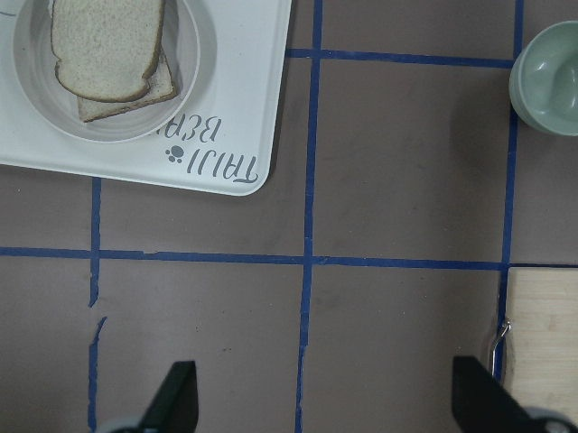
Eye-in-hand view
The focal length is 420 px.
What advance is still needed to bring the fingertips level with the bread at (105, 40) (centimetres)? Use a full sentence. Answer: Moving straight along its axis, the tool tip reaches the level of the bread at (105, 40) after 28.7 centimetres.
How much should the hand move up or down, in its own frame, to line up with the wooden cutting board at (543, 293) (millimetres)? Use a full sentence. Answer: The TCP, moving up or down in gripper coordinates to center on the wooden cutting board at (543, 293), needs to go 67 millimetres down.
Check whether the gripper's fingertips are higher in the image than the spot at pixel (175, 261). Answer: No.
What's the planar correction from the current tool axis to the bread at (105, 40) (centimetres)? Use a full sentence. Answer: To line the gripper up with the bread at (105, 40) in its own frame, it should move 20.0 centimetres left and 20.6 centimetres up.
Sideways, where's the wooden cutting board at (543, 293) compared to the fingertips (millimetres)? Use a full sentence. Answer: Relative to the jaws, the side-to-side position of the wooden cutting board at (543, 293) is 278 millimetres right.
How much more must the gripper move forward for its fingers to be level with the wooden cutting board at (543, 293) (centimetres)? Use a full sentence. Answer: The fingertips would draw level with the wooden cutting board at (543, 293) after a forward move of 31.8 centimetres.
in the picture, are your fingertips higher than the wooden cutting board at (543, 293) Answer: No.
